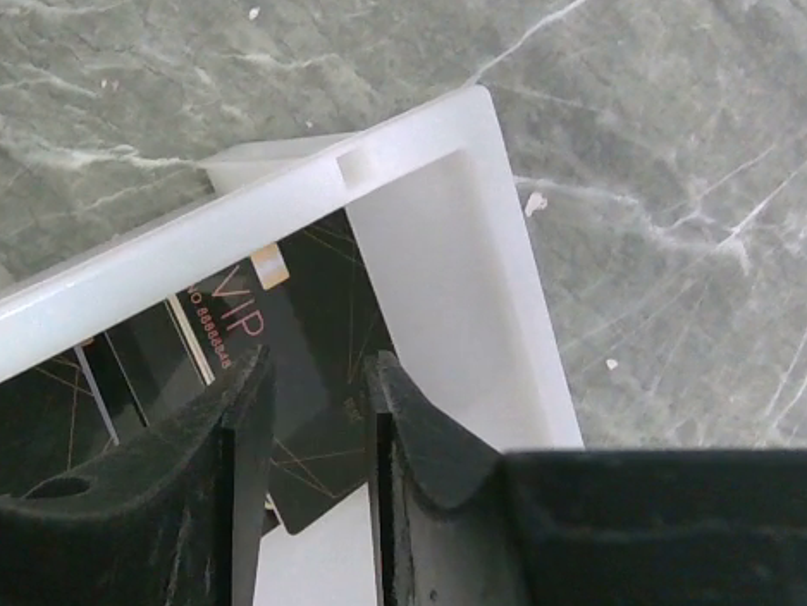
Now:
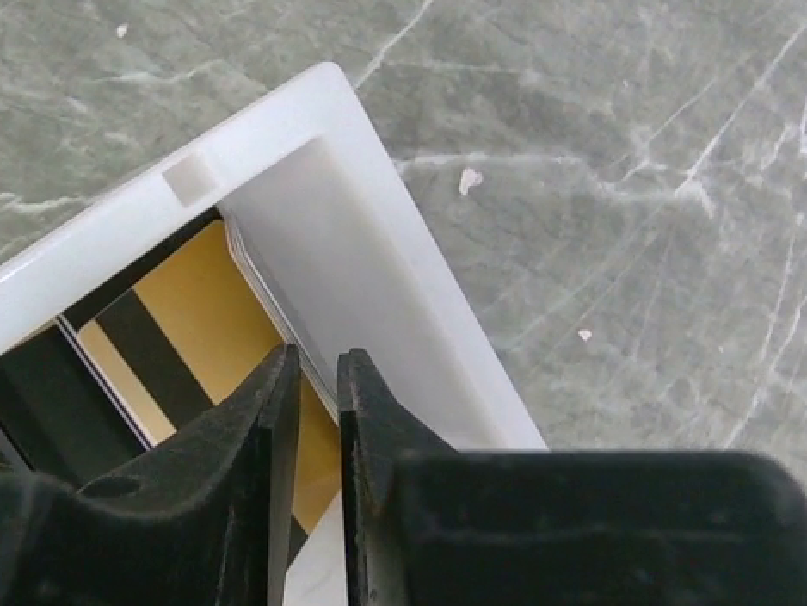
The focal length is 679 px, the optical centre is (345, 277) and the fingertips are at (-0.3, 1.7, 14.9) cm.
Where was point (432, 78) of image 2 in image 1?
[520, 103]
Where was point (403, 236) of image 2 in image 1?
[510, 253]
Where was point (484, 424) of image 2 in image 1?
[540, 432]
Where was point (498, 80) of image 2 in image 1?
[578, 114]
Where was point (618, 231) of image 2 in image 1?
[659, 273]
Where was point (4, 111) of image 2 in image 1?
[138, 69]
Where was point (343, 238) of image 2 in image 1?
[454, 246]
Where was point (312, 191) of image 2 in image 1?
[438, 198]
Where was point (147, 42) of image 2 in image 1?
[274, 27]
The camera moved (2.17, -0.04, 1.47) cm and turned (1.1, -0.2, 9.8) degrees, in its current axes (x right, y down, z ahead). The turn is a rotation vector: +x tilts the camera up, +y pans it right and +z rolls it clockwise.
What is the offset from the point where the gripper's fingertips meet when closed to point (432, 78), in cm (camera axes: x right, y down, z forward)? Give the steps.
In image 1: (520, 103)
Lens distortion: small
Without the rotation = (520, 103) rotated by (-1.1, 0.2, -9.8) degrees = (491, 89)
Disparity in x = 491 - 432 = 59 px
Pixels from centre = 491 - 345 = 146 px
Depth = (focal length × move right - pixels from centre × move ahead) / disparity = (679 × 2.17 - 146 × 1.47) / 59 = (1473.43 - 214.62) / 59 = 1258.81 / 59 = 21.3 cm
Right of the camera = (x - centre x) × depth / focal length = (432 - 345) × 21.3 / 679 = 2.7 cm
Down from the camera = (y - centre y) × depth / focal length = (78 - 277) × 21.3 / 679 = -6.2 cm
From the fingertips = (right, down, depth) - fingertips = (2.7, -6.2, 21.3) - (-0.3, 1.7, 14.9) = (3.0, -7.9, 6.4) cm
Would closing now pinch that exact spot? no
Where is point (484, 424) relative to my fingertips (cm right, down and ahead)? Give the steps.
In image 1: (540, 432)
Lens distortion: small
Without the rotation = (540, 432) rotated by (-1.1, 0.2, -9.8) degrees = (568, 410)
Disparity in x = 568 - 484 = 84 px
Pixels from centre = 568 - 345 = 223 px
Depth = (focal length × move right - pixels from centre × move ahead) / disparity = (679 × 2.17 - 223 × 1.47) / 84 = (1473.43 - 327.81) / 84 = 1145.62 / 84 = 13.6 cm
Right of the camera = (x - centre x) × depth / focal length = (484 - 345) × 13.6 / 679 = 2.8 cm
Down from the camera = (y - centre y) × depth / focal length = (424 - 277) × 13.6 / 679 = 2.9 cm
From the fingertips = (right, down, depth) - fingertips = (2.8, 2.9, 13.6) - (-0.3, 1.7, 14.9) = (3.1, 1.2, -1.3) cm
Would closing now pinch that exact spot? maybe
